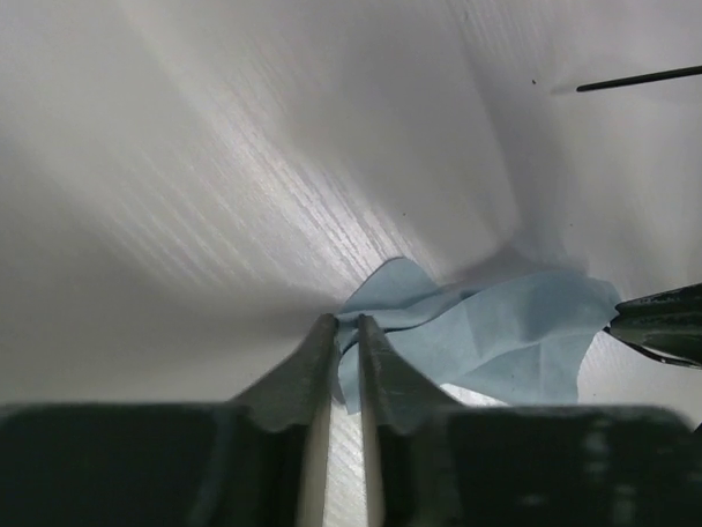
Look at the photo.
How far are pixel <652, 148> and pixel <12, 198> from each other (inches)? 9.8 in
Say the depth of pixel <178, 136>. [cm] 12.0 cm
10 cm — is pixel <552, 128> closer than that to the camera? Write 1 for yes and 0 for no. 0
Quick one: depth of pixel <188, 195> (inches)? 4.9 in
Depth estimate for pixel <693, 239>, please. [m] 0.241 m
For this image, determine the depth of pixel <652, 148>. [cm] 20.8 cm
